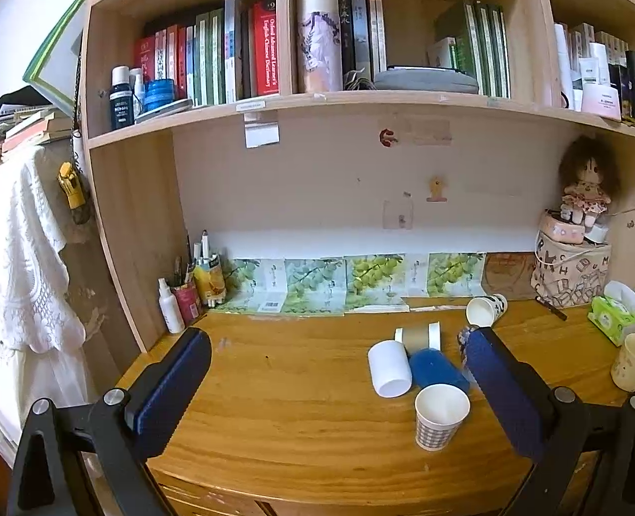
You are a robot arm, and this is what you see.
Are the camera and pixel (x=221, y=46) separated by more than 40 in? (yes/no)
No
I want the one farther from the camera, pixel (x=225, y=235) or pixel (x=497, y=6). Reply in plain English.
Between pixel (x=497, y=6) and pixel (x=225, y=235), the one that lies farther from the camera is pixel (x=225, y=235).
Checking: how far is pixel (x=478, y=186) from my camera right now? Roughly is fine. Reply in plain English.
By my estimate, pixel (x=478, y=186) is 26 in from the camera.
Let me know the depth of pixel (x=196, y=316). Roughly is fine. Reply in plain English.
Pixel (x=196, y=316) lies at roughly 28 in from the camera.
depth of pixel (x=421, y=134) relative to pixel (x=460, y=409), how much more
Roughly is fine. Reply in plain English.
The extra depth of pixel (x=421, y=134) over pixel (x=460, y=409) is 11 in.
